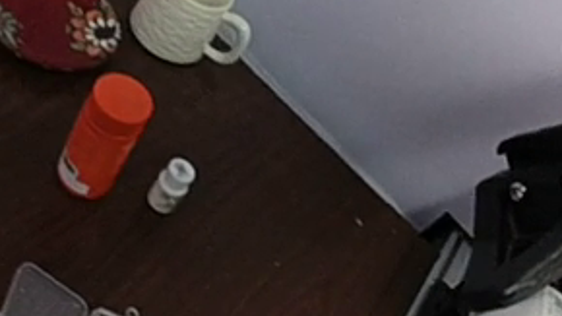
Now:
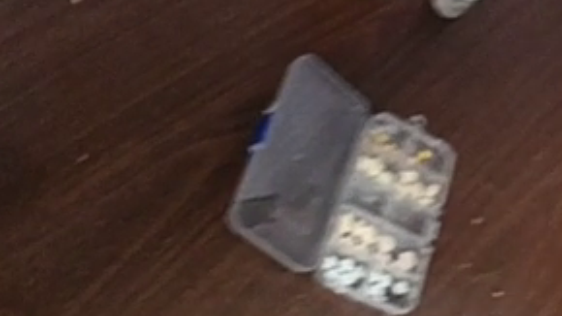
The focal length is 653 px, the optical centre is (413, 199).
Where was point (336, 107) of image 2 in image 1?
[58, 307]
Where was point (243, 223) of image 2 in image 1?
out of view
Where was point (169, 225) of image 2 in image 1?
out of view
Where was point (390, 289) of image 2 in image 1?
out of view
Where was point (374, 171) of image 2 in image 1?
out of view
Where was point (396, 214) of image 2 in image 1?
out of view
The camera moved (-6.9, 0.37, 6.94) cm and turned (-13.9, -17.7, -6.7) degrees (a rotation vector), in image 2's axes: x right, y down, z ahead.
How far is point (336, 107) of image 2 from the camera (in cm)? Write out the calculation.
Match in image 1: (58, 307)
Lens distortion: too large to triangulate
Depth ≈ 43.1 cm
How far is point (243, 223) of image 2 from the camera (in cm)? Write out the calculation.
Match in image 1: out of view, so can't triangulate
Depth ≈ 36.2 cm
